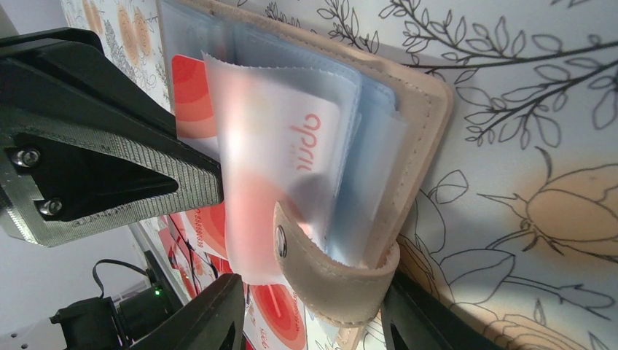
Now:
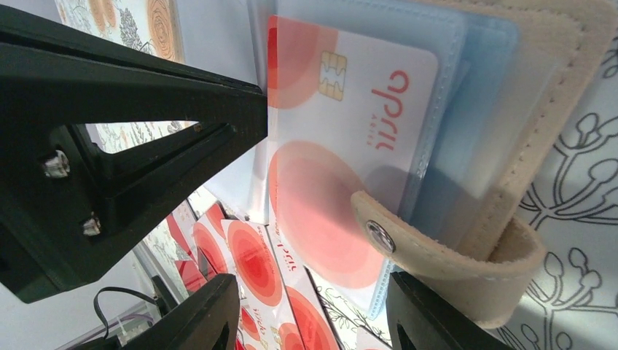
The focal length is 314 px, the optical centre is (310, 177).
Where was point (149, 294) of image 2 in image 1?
[143, 267]
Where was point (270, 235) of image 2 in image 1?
hidden
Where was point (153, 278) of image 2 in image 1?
[145, 253]
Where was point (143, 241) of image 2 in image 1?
[138, 221]
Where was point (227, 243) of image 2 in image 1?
hidden
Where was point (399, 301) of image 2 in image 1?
on the gripper
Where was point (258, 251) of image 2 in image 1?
hidden
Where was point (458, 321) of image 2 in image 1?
on the gripper
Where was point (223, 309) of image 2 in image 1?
on the gripper
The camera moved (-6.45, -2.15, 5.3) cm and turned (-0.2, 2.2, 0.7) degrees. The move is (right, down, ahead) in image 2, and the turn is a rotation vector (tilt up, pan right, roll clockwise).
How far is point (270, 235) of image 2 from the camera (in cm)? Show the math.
In image 1: hidden, so can't triangulate
Estimated depth ≈ 16.0 cm
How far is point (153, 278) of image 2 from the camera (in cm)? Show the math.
In image 1: (145, 253)
Lens distortion: small
With the camera's turn undone = (145, 253) rotated by (0.2, -2.2, -0.7) degrees = (130, 256)
Disparity in x = 130 - 153 = -23 px
Pixels from centre = 130 - 310 = -180 px
Depth = (focal length · move right - pixels from centre · move ahead) / disparity = (314 · (-6.45) - (-180) · 5.3) / (-23) = (-2025.3 - (-954)) / (-23) = -1071.3 / (-23) = 46.6 cm
